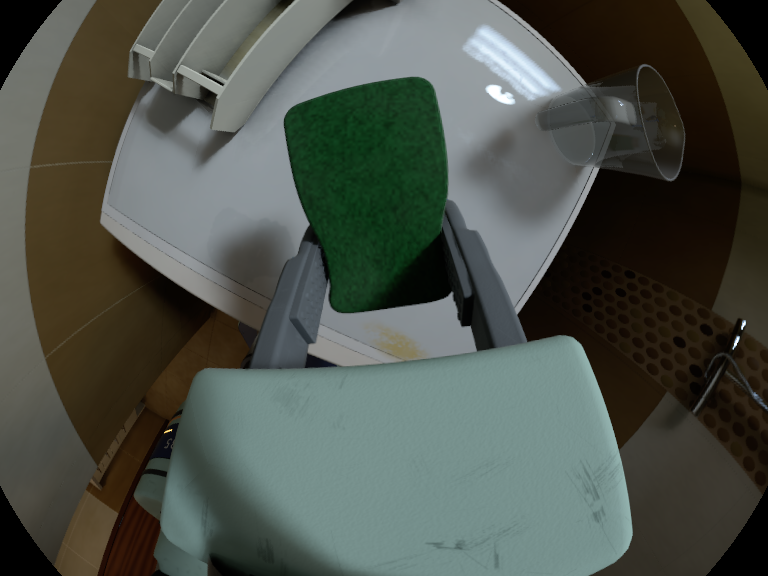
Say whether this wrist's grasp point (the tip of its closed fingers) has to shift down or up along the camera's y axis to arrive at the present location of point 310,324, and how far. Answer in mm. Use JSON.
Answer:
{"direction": "down", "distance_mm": 50}

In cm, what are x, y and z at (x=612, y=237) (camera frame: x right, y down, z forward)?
(101.3, -22.4, 82.5)

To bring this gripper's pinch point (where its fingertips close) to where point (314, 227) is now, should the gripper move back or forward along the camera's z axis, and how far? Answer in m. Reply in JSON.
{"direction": "back", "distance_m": 0.028}

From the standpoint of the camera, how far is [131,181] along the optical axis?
196 mm

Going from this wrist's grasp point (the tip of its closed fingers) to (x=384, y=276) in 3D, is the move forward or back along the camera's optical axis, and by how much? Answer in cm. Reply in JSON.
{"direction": "back", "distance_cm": 2.4}

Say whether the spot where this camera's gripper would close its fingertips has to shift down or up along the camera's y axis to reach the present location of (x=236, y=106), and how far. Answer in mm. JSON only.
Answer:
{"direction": "up", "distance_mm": 124}

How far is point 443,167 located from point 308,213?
0.185 ft

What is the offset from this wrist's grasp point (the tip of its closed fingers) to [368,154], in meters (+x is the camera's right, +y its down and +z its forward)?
(-0.005, -0.013, -0.038)

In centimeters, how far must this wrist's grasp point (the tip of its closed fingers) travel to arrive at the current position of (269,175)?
17.0

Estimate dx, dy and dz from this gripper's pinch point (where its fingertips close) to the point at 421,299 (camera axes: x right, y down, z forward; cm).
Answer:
(1.7, 4.3, -2.4)

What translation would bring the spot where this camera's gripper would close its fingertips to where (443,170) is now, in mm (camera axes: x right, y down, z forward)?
(24, -7, -39)

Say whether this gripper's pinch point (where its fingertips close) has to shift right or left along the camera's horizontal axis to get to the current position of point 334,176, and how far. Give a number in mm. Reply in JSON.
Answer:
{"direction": "left", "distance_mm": 18}

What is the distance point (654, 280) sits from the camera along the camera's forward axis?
0.58m

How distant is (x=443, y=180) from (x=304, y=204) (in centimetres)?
5.6

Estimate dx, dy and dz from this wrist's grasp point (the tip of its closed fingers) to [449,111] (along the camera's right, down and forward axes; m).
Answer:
(0.070, -0.148, 0.096)

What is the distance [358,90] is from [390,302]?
9.0 cm

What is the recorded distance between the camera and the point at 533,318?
1.14 meters

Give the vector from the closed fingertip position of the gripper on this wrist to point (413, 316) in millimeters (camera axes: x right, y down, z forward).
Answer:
(36, 72, 177)

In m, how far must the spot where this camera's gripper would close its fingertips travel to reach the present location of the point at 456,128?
0.18

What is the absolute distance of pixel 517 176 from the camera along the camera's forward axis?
0.26 metres
